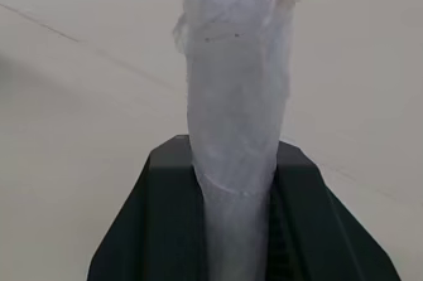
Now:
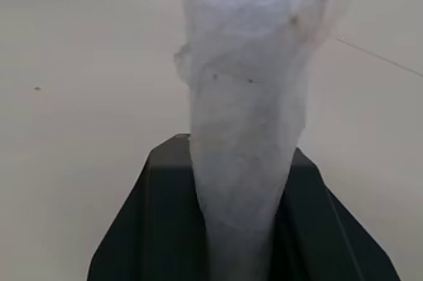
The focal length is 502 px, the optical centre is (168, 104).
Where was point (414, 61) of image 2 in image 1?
[359, 151]
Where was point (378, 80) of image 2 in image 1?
[324, 174]
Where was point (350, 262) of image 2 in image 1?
on the gripper
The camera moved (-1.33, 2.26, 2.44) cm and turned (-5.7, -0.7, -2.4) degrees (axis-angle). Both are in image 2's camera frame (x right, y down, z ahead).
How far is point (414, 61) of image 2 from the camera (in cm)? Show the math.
Match in image 1: (359, 151)
Lens distortion: small
Without the rotation = (359, 151) rotated by (5.7, 0.7, 2.4) degrees = (364, 109)
Shift in x = 364 - 414 = -50 px
Pixels from centre = 364 - 168 = 196 px
Depth = (focal length * move right - pixels from centre * move ahead) / shift = (502 * (-1.33) - 196 * 2.44) / (-50) = (-667.66 - 478.24) / (-50) = -1145.9 / (-50) = 22.9 cm
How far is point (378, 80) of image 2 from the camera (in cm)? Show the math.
Match in image 1: (324, 174)
Lens distortion: small
Without the rotation = (324, 174) rotated by (5.7, 0.7, 2.4) degrees = (327, 130)
Shift in x = 327 - 378 = -51 px
Pixels from centre = 327 - 168 = 159 px
Depth = (focal length * move right - pixels from centre * move ahead) / shift = (502 * (-1.33) - 159 * 2.44) / (-51) = (-667.66 - 387.96) / (-51) = -1055.62 / (-51) = 20.7 cm
